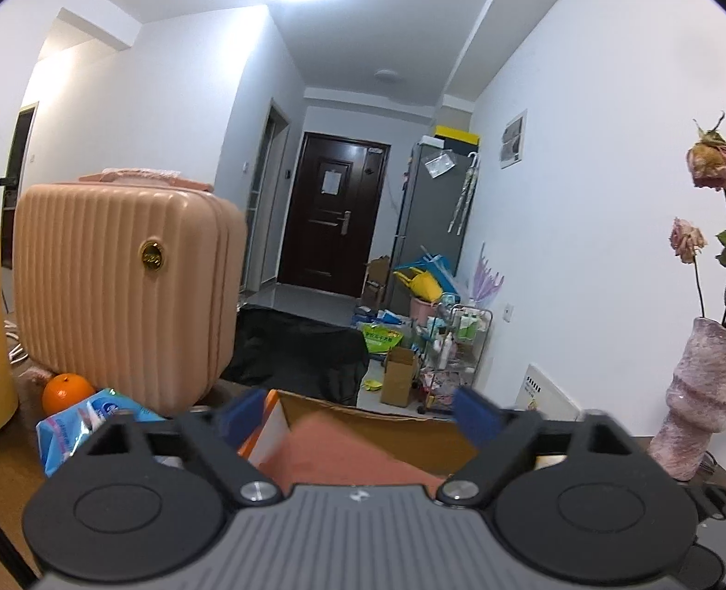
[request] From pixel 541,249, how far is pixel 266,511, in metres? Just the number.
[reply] 1.60
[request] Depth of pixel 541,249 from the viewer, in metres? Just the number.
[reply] 1.40
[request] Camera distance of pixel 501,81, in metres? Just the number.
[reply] 2.21
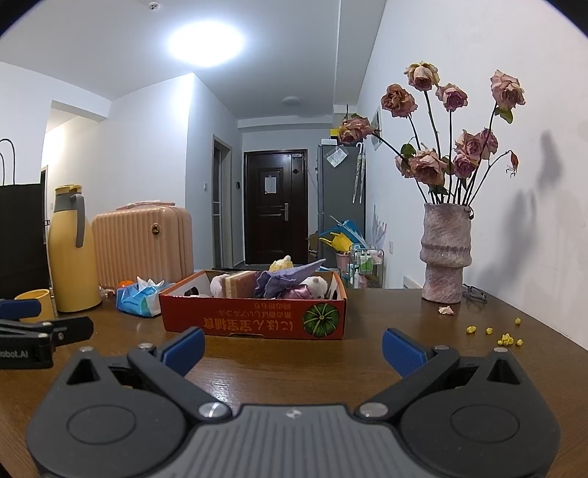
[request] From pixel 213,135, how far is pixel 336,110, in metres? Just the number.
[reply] 1.79
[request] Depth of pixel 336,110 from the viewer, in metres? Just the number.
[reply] 3.48
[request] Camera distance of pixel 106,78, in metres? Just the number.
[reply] 2.06
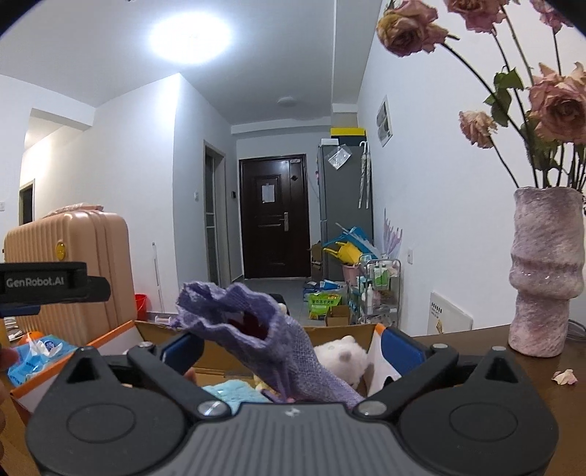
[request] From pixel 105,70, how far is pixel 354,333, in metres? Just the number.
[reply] 3.24
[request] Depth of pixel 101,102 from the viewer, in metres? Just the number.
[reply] 2.36
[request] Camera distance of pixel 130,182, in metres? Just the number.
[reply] 2.45
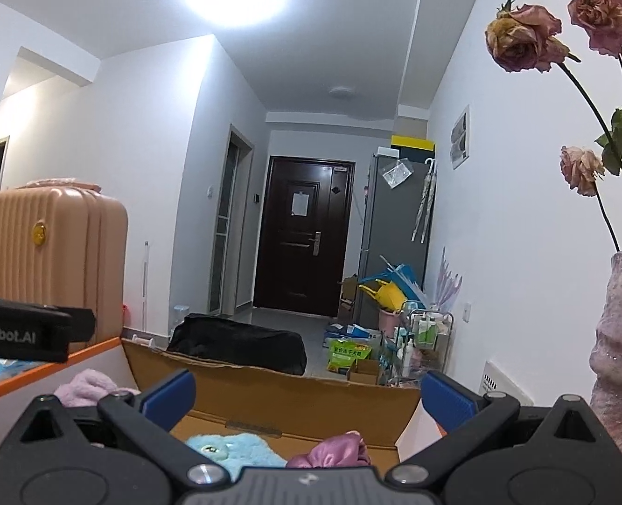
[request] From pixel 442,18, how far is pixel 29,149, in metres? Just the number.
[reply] 4.10
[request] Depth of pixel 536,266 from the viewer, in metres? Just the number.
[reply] 0.93
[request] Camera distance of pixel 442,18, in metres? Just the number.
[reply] 1.82
